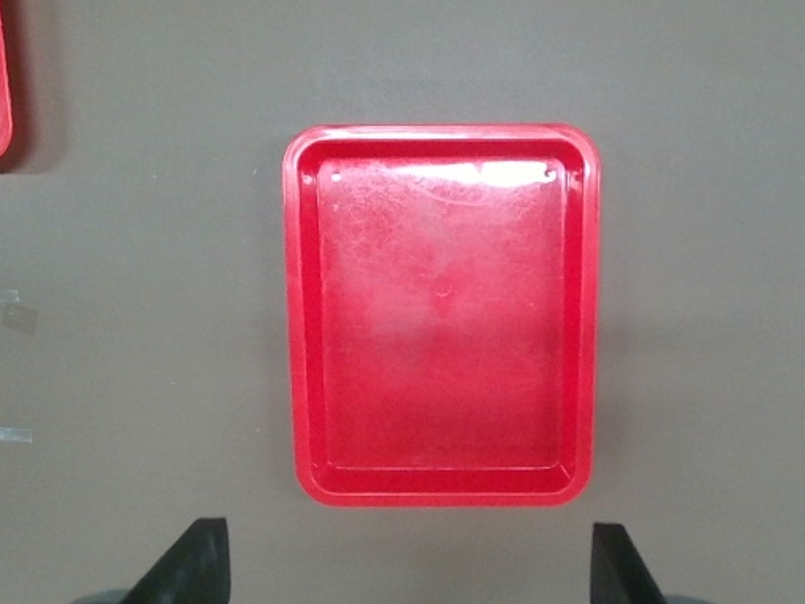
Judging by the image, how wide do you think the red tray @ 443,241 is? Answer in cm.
26.2 centimetres

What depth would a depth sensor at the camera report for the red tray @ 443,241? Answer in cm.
54.7 centimetres

